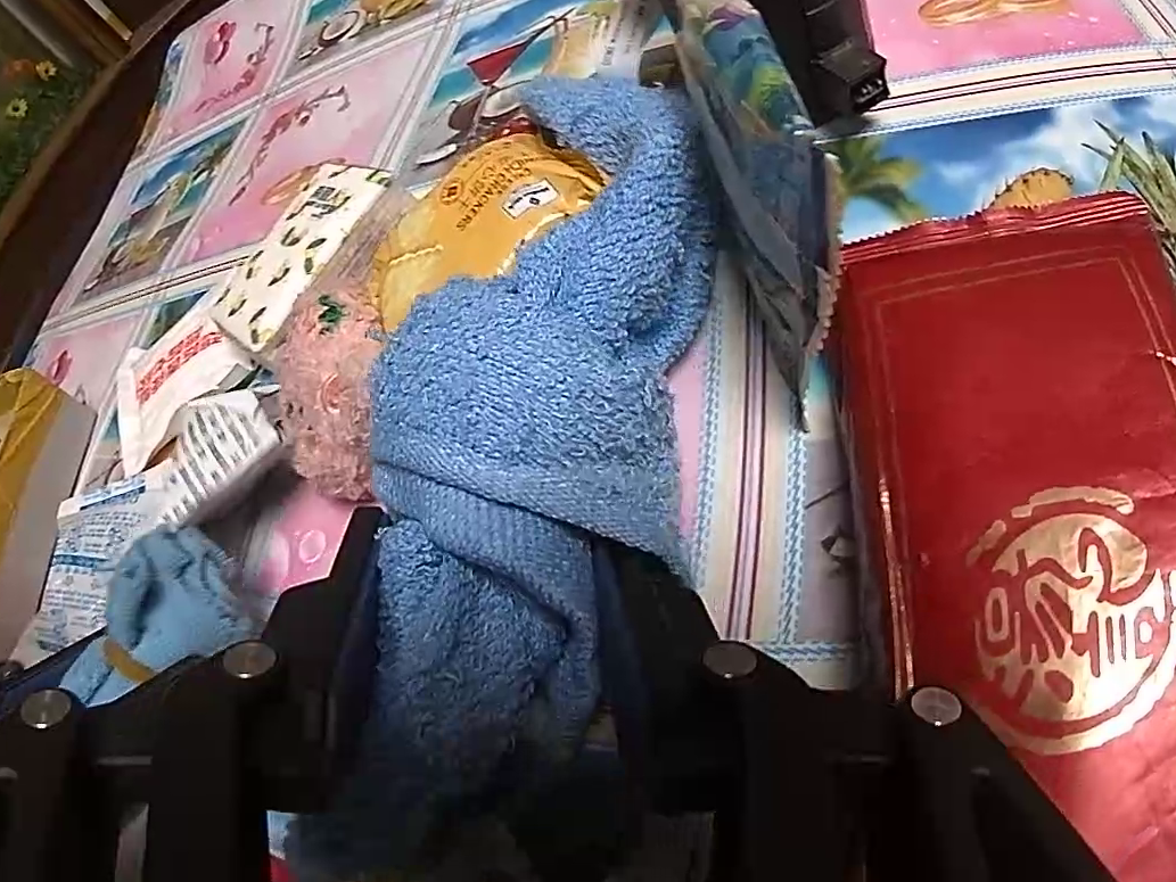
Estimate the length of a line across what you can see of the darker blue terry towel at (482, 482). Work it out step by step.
Real size ≈ 5.3 cm
Opposite edges: (372, 463), (679, 518)
Apparent size = √((679 - 372)² + (518 - 463)²) = 312 px
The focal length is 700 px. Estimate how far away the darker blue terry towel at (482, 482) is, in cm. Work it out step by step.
Depth = focal length × real size / apparent size = 700 × 5.3 / 312 = 11.9 cm
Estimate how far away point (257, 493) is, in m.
0.20
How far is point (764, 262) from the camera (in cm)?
12.3
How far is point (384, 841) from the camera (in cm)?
8.7
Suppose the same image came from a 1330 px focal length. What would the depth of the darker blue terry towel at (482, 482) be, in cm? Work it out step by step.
Depth = focal length × real size / apparent size = 1330 × 5.3 / 312 = 22.6 cm
